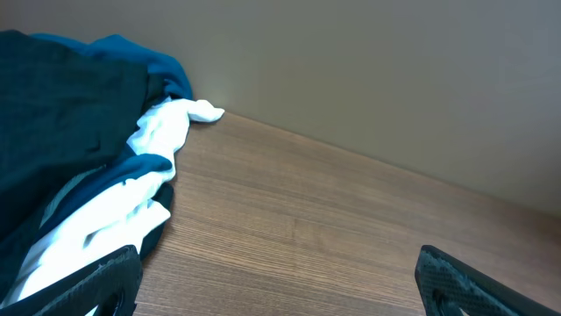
How far in front of the tool tip does the black garment located at <76, 97> sit along the approach axis, ignoring sideways offset? Reply in plain English.
Looking down the gripper's axis, the fingertips are behind the black garment located at <76, 97> by 27.2 centimeters.
For the next grasp on the black garment located at <76, 97>, shift left or shift right? Reply in plain English.
Relative to the end effector, the black garment located at <76, 97> falls on the left.
